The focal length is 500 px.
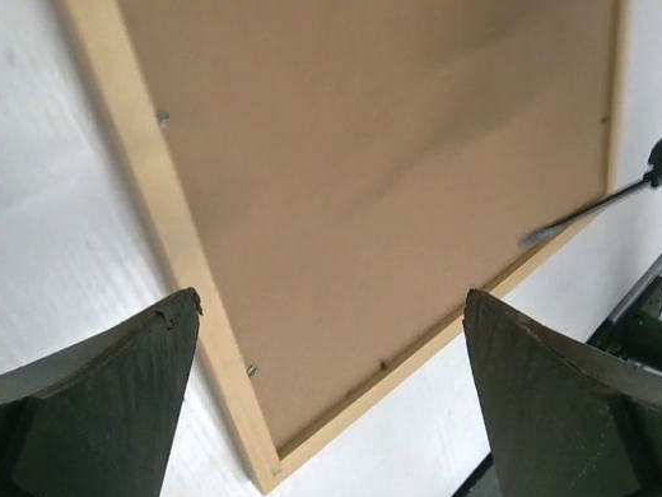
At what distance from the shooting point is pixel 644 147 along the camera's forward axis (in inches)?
20.20

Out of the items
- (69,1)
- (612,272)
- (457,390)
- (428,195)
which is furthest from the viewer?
(612,272)

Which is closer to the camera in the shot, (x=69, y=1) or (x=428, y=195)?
(x=69, y=1)

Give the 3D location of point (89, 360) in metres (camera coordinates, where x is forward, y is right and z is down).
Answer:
(0.093, -0.045, 0.021)

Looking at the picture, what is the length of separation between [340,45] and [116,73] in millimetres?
103

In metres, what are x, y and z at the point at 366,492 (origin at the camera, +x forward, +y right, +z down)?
(0.364, 0.025, 0.176)

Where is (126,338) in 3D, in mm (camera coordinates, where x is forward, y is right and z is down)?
(104, -42, 19)

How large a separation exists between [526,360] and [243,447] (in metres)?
0.198

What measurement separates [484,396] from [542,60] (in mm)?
290

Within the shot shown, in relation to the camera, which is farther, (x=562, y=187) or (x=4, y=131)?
(x=562, y=187)

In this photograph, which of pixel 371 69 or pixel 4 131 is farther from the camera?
pixel 371 69

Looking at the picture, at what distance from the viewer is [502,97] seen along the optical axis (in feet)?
1.061

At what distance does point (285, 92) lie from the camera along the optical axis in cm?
22.2

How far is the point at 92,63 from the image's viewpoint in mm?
172

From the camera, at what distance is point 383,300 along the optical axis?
0.304 m

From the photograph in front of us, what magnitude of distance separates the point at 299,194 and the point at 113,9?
108 mm

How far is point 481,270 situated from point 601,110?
0.603 ft

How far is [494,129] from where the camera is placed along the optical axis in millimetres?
327

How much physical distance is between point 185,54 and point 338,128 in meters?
0.082

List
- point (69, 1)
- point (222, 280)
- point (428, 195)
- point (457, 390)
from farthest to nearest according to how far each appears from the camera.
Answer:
point (457, 390) → point (428, 195) → point (222, 280) → point (69, 1)

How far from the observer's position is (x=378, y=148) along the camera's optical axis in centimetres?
26.6

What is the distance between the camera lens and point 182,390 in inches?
5.32

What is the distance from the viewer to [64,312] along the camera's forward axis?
19.5cm
